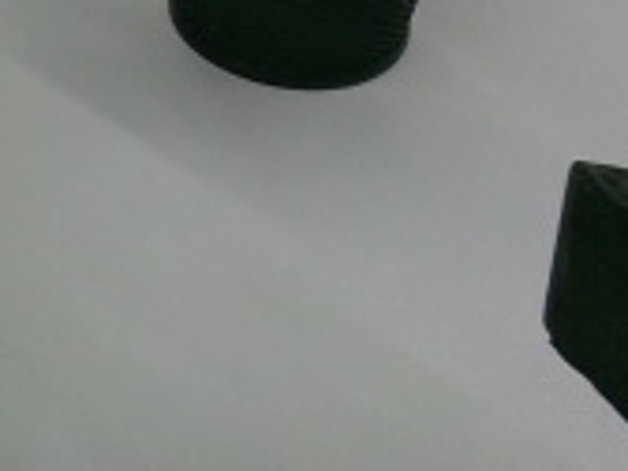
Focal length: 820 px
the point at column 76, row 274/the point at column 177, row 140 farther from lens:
the point at column 177, row 140
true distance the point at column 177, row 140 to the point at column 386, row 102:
2.7 inches
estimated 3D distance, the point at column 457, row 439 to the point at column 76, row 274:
3.7 inches
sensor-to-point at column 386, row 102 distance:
10.3 inches
